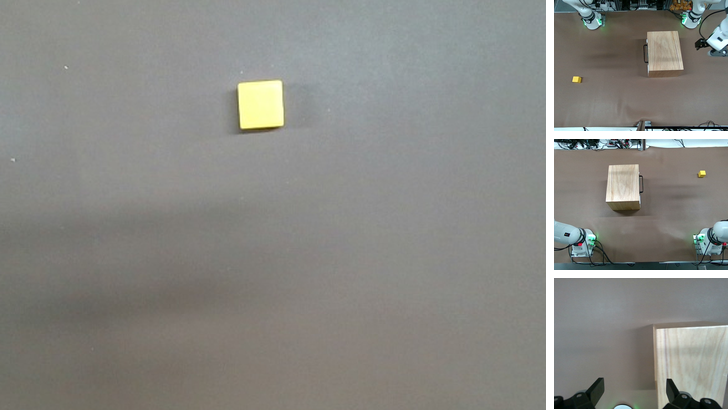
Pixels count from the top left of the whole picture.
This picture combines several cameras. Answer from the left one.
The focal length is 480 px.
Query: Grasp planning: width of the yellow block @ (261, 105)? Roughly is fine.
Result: 5 centimeters.
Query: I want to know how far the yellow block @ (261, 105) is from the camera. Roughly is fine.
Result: 55 centimeters.
